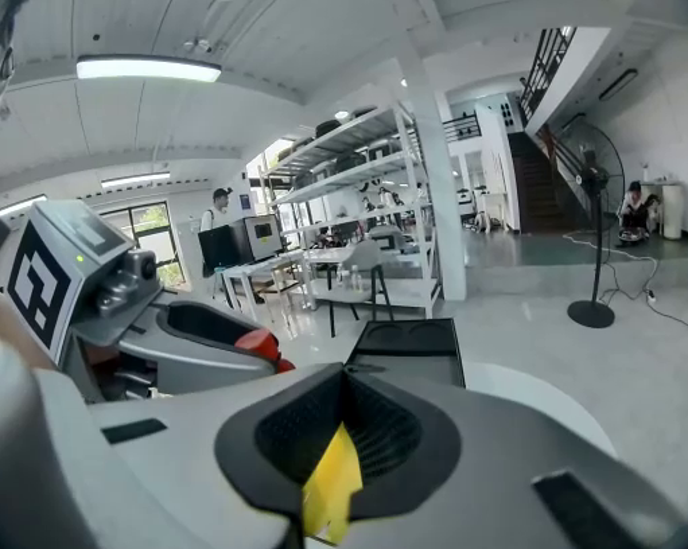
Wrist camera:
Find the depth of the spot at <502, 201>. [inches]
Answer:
126.1 in
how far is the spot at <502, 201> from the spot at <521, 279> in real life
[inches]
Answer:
98.0 in
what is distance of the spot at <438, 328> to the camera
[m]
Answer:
0.401 m
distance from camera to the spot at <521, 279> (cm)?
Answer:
167.0 cm
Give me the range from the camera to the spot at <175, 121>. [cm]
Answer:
182.9 cm
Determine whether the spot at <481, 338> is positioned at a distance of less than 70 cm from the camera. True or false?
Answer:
false
